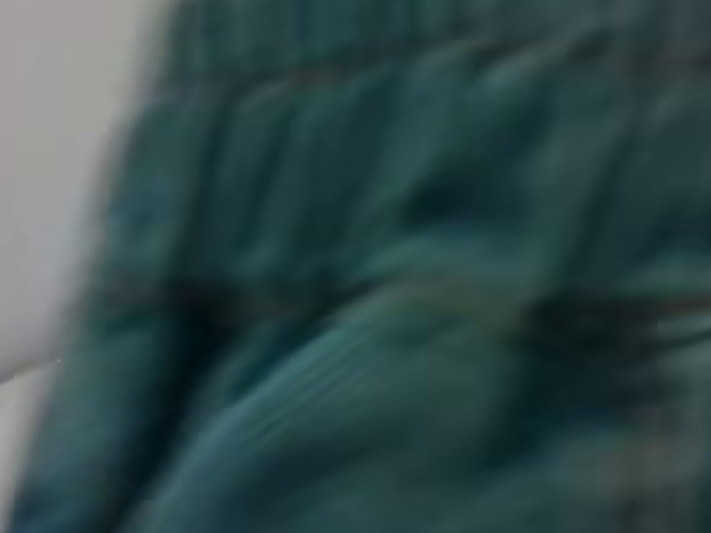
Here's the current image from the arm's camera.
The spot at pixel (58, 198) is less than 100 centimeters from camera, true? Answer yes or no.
Yes.
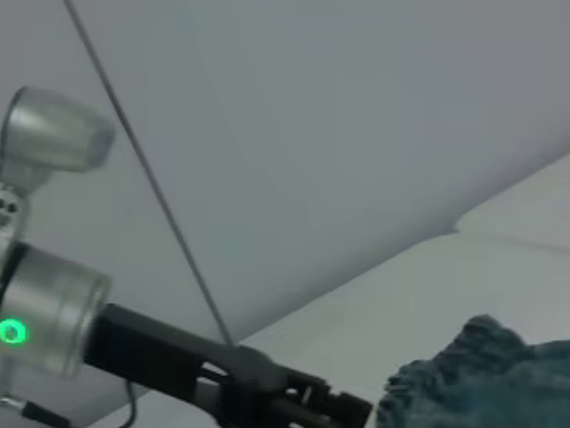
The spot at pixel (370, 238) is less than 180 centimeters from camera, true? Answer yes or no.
Yes.
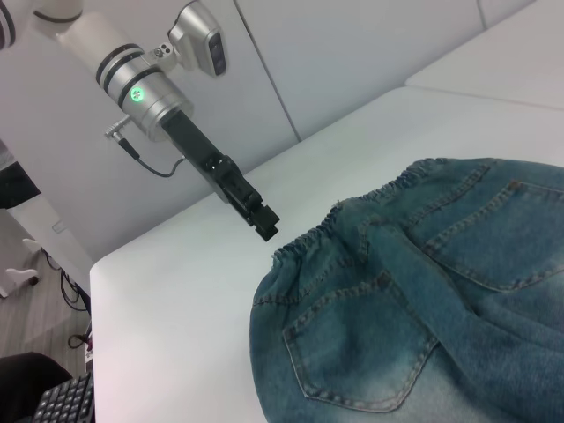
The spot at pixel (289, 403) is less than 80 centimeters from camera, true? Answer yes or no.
Yes.
